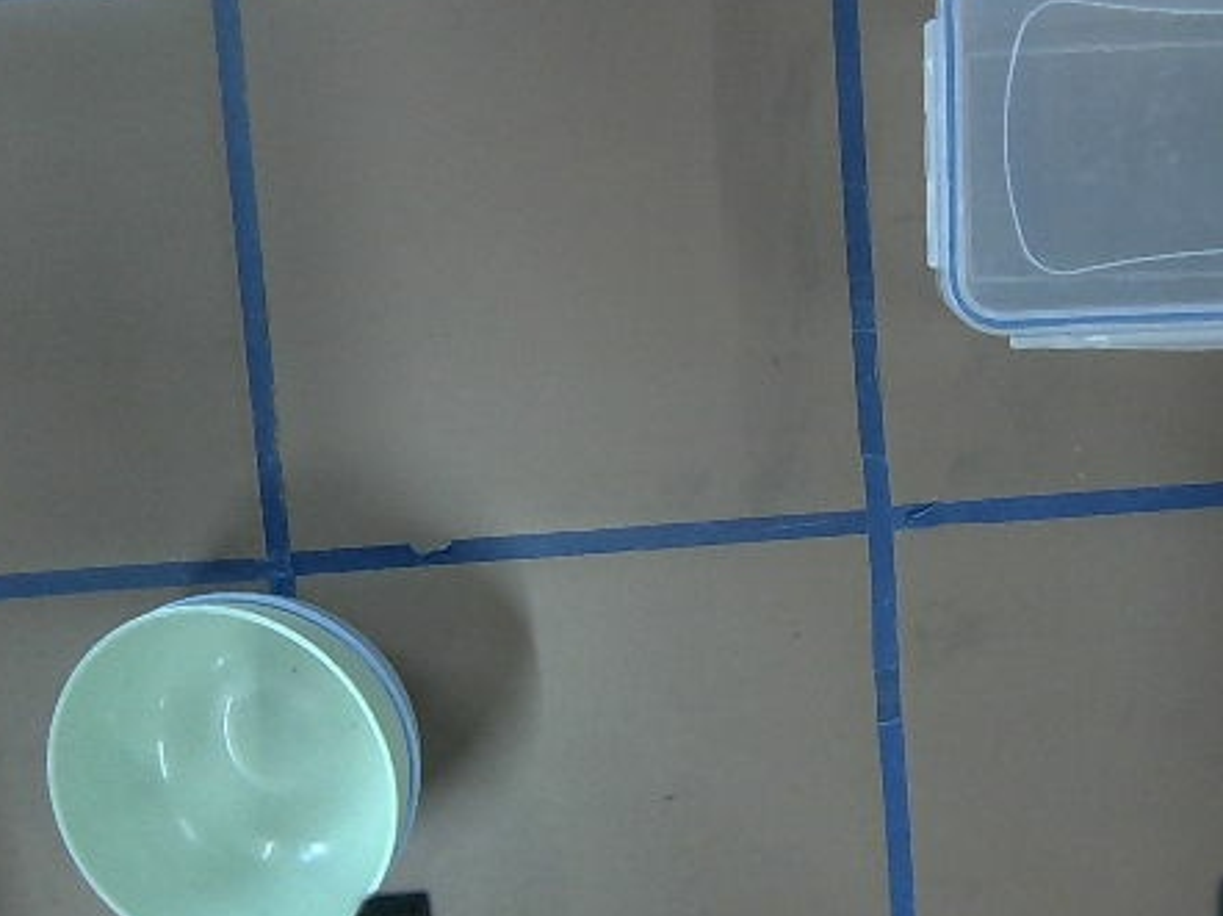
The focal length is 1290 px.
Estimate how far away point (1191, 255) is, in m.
0.436
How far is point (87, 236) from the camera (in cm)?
51.2
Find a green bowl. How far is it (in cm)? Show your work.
Pixel: (233, 767)
Opposite edges: (48, 779), (413, 779)
Span in the image = 413 - 48 = 365 px
Real span: about 13.3 cm
Distance = focal length * real span / span in the image = 1290 * 13.3 / 365 = 47.0 cm
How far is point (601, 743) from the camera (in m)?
0.531
